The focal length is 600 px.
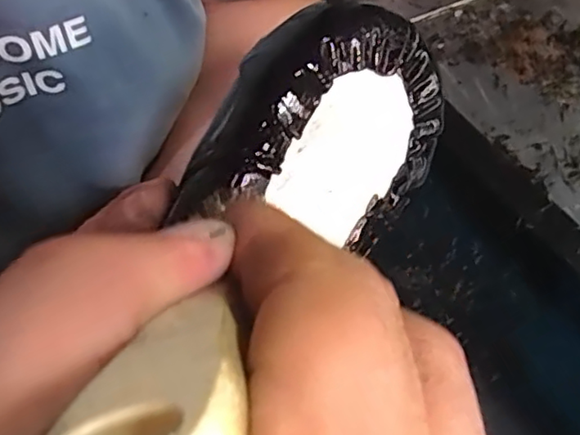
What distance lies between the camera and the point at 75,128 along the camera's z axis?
273mm

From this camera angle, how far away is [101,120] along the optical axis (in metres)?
0.277

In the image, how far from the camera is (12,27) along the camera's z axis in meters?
0.230

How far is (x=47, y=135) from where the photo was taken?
0.888 feet

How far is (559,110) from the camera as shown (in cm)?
44.9

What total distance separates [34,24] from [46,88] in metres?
0.030

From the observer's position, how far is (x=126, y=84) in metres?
0.276

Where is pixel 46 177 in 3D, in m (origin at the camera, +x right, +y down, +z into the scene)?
(-0.108, -0.019, 0.288)

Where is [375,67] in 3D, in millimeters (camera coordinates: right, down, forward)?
(28, -48, 188)

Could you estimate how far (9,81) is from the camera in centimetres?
24.7

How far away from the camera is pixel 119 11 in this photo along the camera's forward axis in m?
0.258

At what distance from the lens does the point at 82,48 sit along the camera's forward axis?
0.251 meters

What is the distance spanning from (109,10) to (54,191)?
0.093 metres

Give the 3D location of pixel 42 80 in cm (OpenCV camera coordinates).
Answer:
(-9.7, -5.5, 25.2)
